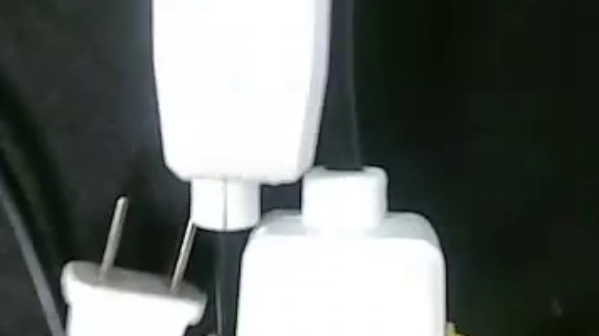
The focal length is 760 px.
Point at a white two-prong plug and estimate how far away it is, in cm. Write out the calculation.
Location: (132, 316)
Endpoints: (70, 314), (204, 302)
Apparent span = sqrt((204 - 70)**2 + (314 - 302)**2) = 135 px
Real span ~ 2.2 cm
Distance = focal length * real span / apparent span = 760 * 2.2 / 135 = 12.4 cm
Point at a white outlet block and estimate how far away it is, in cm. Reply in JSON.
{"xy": [340, 294], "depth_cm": 10.6}
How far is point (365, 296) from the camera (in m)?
0.105
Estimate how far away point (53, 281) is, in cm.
13.6
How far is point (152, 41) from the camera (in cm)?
12.3
